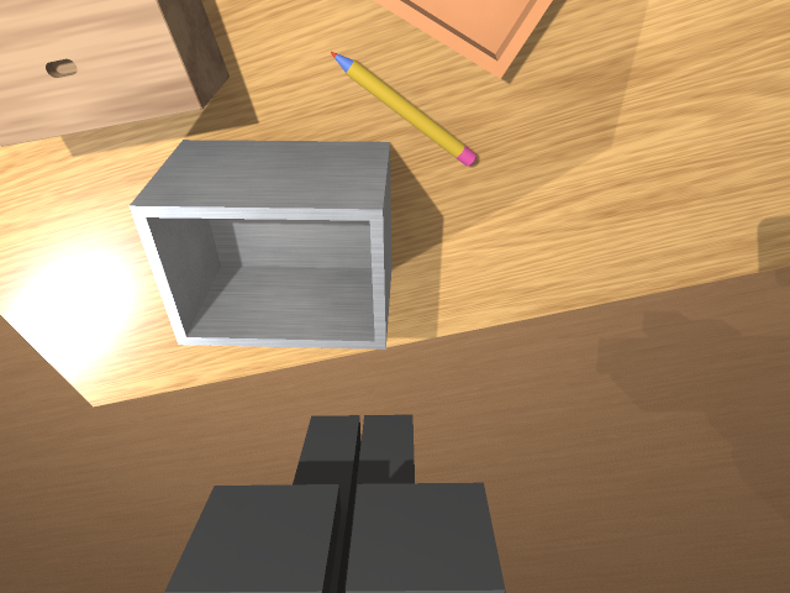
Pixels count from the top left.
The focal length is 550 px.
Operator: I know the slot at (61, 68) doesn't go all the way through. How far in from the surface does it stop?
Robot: About 6 millimeters.
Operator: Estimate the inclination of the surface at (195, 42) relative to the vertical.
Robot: About 0°.
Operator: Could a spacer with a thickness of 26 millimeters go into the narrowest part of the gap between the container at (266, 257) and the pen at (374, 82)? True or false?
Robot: False.
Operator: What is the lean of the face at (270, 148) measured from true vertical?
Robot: About 0°.
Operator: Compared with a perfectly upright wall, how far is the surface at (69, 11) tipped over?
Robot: About 90°.
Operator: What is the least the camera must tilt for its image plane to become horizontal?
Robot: About 39°.
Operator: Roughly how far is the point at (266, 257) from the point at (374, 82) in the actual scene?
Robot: About 136 millimeters.
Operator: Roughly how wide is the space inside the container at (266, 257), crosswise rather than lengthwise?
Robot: About 78 millimeters.
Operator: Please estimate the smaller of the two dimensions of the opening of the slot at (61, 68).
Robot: About 7 millimeters.
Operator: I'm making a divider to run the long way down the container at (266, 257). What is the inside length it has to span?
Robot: About 107 millimeters.
